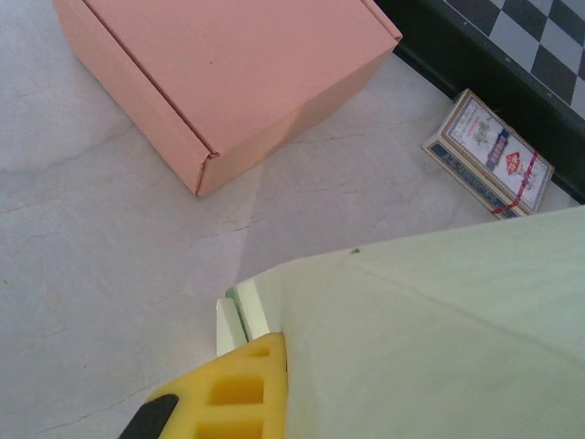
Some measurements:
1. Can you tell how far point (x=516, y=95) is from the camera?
It's about 25.2cm away.
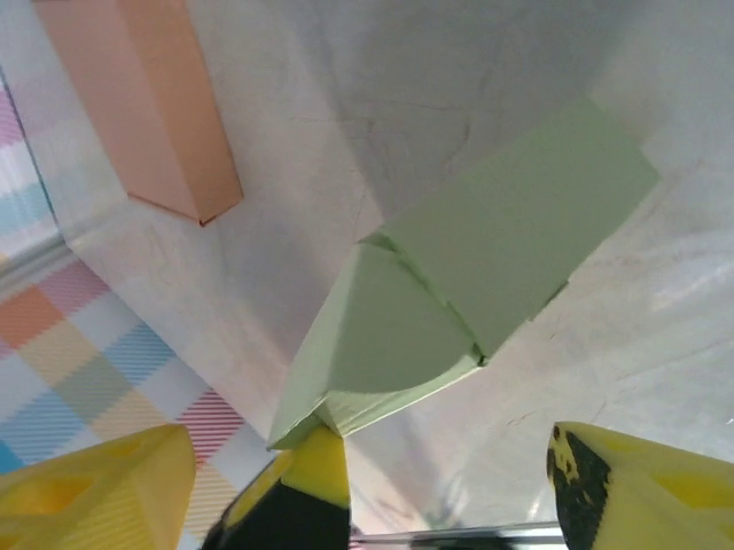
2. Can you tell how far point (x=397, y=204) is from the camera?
It's about 25.8cm away.
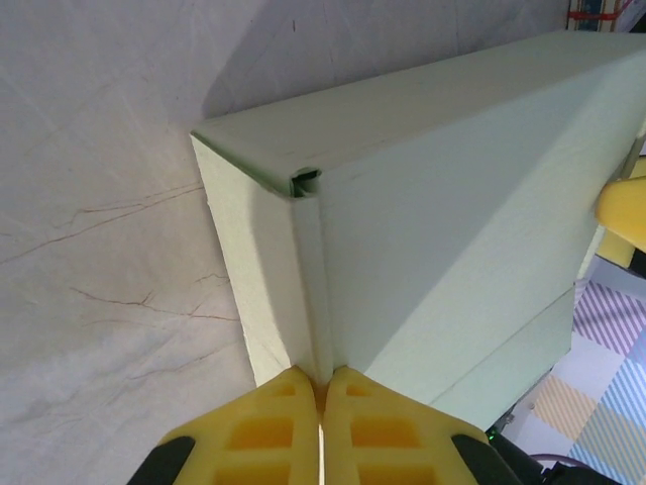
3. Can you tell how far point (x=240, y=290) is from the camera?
It's about 10.1cm away.
